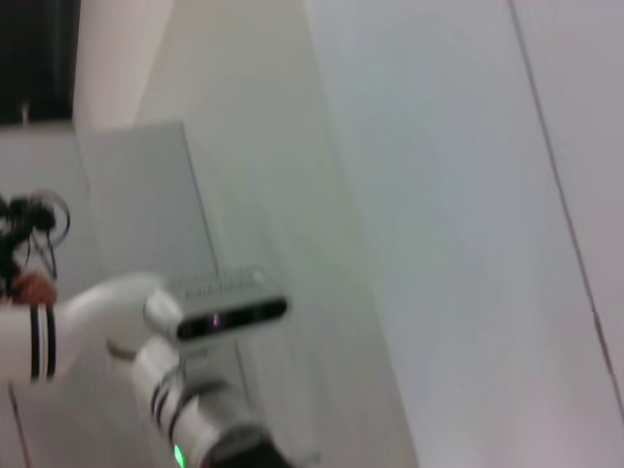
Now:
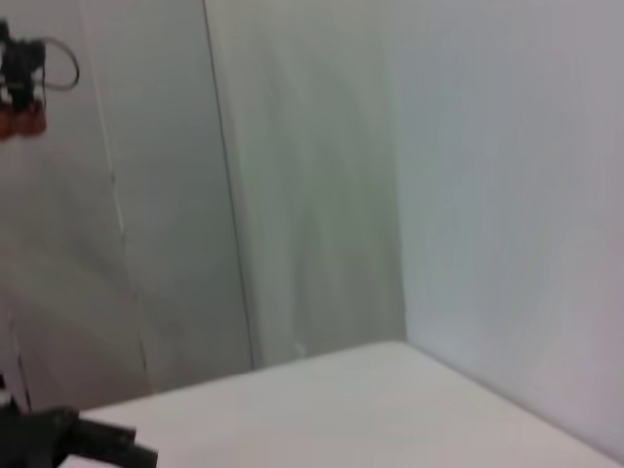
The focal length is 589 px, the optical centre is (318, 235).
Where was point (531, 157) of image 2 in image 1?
[484, 297]
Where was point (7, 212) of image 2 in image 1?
[44, 405]
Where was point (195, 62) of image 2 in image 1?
[202, 246]
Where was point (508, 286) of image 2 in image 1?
[493, 401]
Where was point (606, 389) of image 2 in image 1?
out of view
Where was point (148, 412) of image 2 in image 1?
out of view
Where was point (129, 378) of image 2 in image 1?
out of view
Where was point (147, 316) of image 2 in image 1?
out of view
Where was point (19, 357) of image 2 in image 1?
out of view
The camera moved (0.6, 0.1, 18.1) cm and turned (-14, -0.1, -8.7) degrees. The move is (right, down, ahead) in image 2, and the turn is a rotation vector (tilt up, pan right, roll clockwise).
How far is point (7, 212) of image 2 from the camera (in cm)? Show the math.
Match in image 1: (44, 405)
Lens distortion: small
Corrected for the turn = (44, 405) rotated by (14, 0.1, 8.7) degrees = (42, 216)
Shift in x = 42 - 7 = 35 px
Pixels from centre = 42 - 318 = -276 px
Depth = (focal length × move right - pixels from centre × move ahead) / shift = (589 × 0.6 - (-276) × 18.1) / 35 = (353.4 - (-4995.6)) / 35 = 5349 / 35 = 152.8 cm
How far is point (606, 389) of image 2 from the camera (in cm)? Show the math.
Match in image 1: out of view, so can't triangulate
Depth ≈ 53.3 cm
